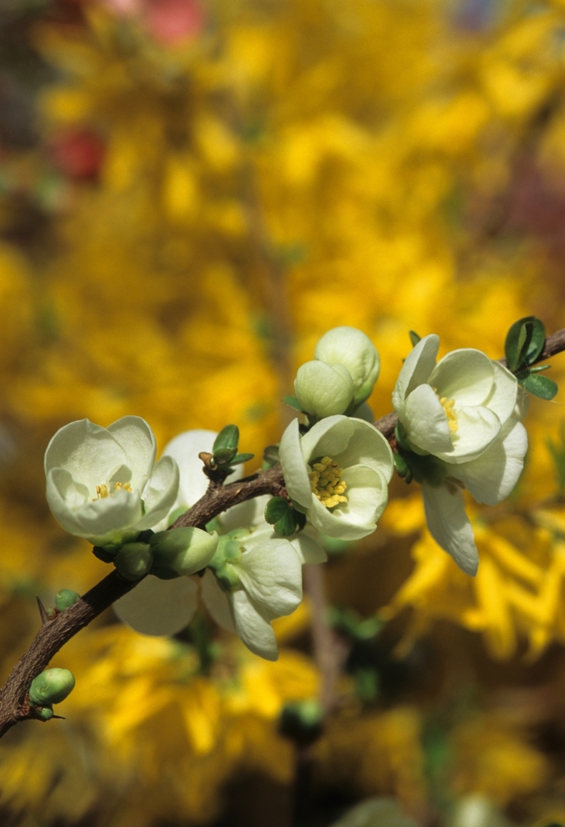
Q1. Figure out the length of the white petal at <451, 525>. (Unit: mm) Leave out the unit.
A1. 20

Q2. If I'm looking through this camera, how far away is the leaf pair at <528, 355> (mm)? Leave out the unit.
A2. 214

Q3. What is the Euclidean distance between the leaf pair at <528, 355> and the white petal at <451, 525> (mm)? Leave out the unit.
A3. 35

